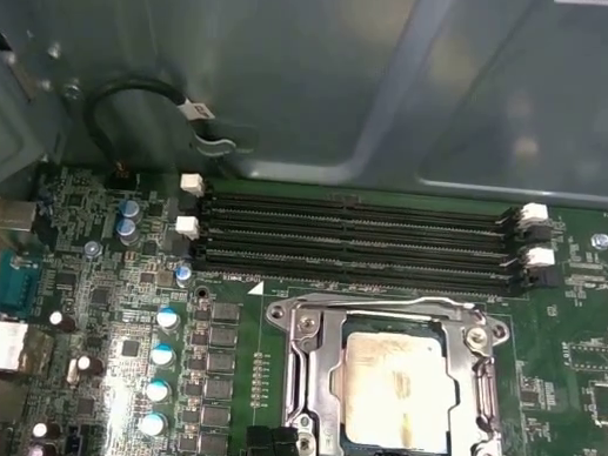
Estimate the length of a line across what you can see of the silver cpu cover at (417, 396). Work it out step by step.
Real size ≈ 8.3 cm
Opposite edges: (284, 392), (496, 399)
Apparent size = √((496 − 284)² + (399 − 392)²) = 212 px
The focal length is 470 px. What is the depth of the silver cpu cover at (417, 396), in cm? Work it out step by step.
Depth = focal length × real size / apparent size = 470 × 8.3 / 212 = 18.4 cm
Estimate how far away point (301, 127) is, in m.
0.187
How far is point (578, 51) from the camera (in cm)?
13.7
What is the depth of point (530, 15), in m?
0.127
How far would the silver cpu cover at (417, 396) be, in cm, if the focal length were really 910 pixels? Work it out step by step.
Depth = focal length × real size / apparent size = 910 × 8.3 / 212 = 35.6 cm
